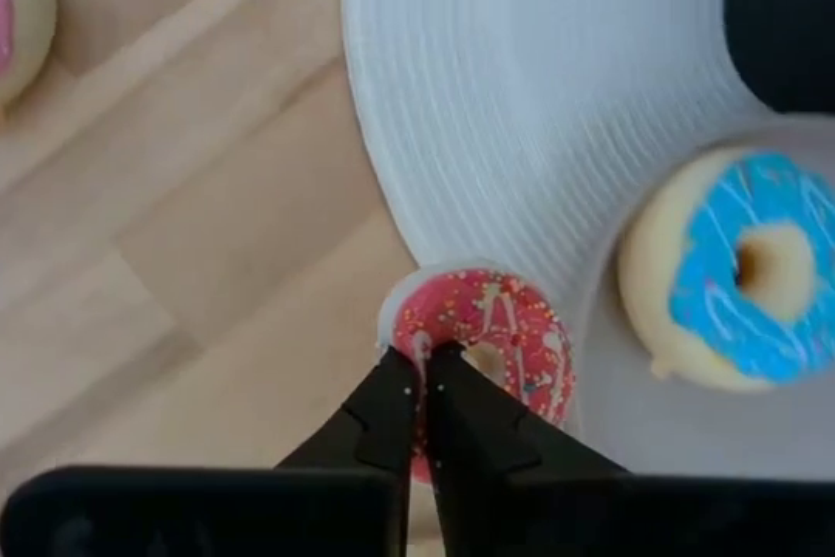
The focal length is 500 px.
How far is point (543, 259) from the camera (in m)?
0.183
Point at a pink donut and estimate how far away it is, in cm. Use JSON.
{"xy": [470, 304], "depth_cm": 10.3}
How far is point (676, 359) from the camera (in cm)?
16.6
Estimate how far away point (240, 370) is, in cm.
16.8
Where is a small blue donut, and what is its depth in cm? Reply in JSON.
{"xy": [766, 192], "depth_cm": 16.3}
